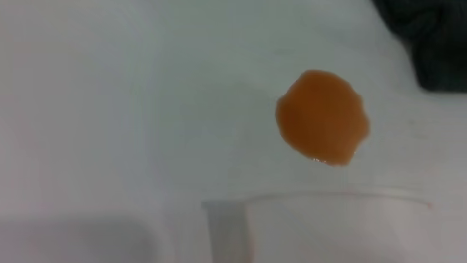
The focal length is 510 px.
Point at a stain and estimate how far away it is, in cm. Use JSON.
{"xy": [323, 121], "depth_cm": 26.1}
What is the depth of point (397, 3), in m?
0.290
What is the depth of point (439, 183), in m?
0.258
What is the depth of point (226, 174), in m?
0.238
